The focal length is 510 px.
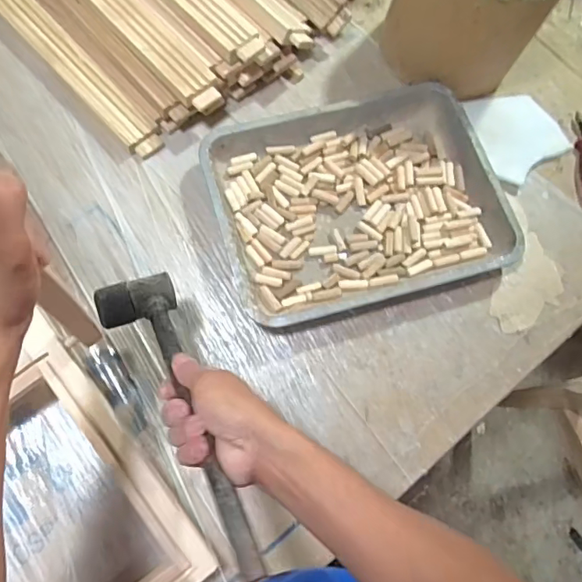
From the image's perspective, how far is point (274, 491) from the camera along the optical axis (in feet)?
1.369

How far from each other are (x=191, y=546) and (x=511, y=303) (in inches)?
20.16

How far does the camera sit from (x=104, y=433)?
1.767 ft

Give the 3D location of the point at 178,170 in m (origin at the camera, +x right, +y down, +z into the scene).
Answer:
(-0.164, -0.175, 0.717)

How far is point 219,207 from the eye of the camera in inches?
26.01

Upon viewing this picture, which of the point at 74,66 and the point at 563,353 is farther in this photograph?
the point at 563,353

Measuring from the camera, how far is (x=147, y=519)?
1.783ft

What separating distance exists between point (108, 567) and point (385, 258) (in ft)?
1.683

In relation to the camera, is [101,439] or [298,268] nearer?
[101,439]

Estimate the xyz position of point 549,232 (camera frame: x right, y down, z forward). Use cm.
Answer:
(36.4, -8.3, 75.2)

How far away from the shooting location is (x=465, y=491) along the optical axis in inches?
55.16

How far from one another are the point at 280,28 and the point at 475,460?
121.4cm

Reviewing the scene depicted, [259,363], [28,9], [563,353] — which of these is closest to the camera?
[259,363]

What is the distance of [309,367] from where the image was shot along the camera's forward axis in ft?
2.183

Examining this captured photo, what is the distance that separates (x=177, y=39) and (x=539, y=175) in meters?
0.566

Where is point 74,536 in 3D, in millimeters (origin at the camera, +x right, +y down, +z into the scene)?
(-251, 284, 572)

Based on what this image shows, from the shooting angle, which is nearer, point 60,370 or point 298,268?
point 60,370

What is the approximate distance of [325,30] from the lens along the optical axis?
770mm

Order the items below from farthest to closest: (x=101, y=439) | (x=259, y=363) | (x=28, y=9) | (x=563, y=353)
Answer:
(x=563, y=353)
(x=28, y=9)
(x=259, y=363)
(x=101, y=439)

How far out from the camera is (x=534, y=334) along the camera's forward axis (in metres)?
0.715

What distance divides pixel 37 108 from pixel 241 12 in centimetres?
33.0

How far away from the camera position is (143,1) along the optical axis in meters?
0.707

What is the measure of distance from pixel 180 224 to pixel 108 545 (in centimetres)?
41.0
